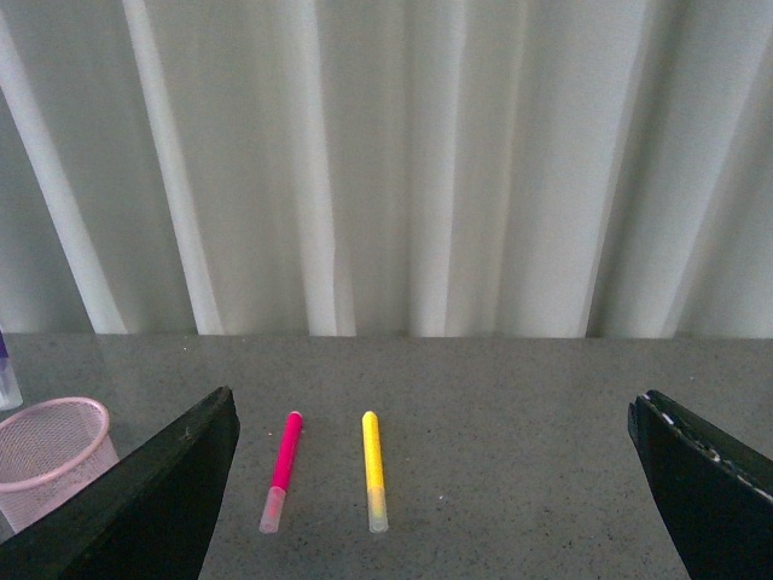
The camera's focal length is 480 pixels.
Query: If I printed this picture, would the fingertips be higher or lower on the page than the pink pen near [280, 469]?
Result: The fingertips are higher in the picture.
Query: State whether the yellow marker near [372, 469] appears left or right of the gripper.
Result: For the yellow marker near [372, 469], it's left.
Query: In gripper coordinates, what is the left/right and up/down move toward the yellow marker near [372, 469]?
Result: The gripper should go 2.2 centimetres to the left and 28.3 centimetres down.
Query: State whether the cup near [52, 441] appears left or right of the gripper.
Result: For the cup near [52, 441], it's left.
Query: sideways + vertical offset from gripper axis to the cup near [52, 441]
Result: To line the gripper up with the cup near [52, 441] in its own frame, it should move 27.8 centimetres to the left and 22.5 centimetres down.
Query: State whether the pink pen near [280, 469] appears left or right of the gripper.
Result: For the pink pen near [280, 469], it's left.
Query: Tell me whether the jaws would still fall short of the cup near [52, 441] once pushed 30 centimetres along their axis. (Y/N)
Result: N.
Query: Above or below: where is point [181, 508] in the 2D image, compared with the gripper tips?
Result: In the 2D image, point [181, 508] is below the gripper tips.
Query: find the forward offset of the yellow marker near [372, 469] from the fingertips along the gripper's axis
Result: Looks like 22.1 centimetres.
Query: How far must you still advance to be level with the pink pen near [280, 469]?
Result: 22.3 centimetres or so.
